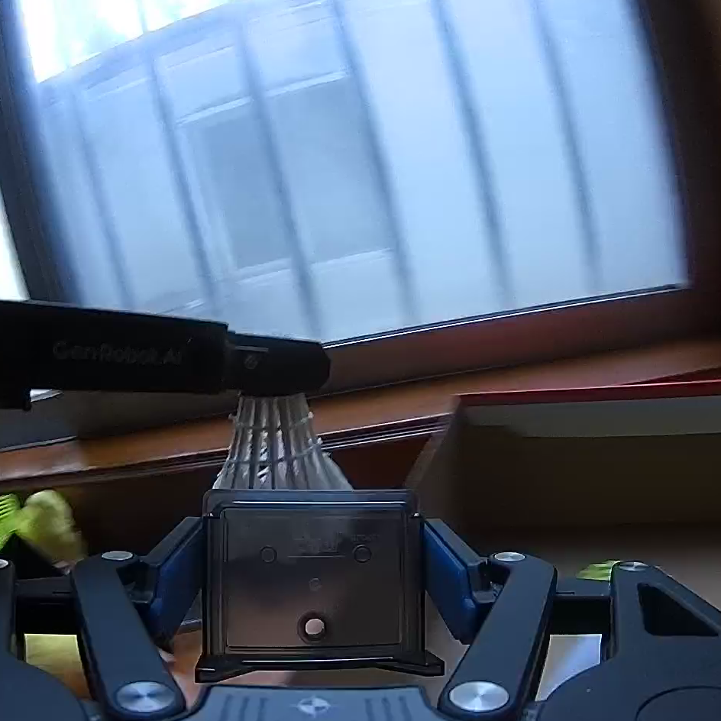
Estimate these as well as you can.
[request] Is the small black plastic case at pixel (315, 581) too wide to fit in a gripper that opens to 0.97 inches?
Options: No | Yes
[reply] Yes
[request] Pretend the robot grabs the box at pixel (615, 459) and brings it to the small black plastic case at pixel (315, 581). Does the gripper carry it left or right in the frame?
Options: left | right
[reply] left
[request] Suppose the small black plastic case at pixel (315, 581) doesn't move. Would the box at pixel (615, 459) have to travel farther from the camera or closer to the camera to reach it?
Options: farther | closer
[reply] closer
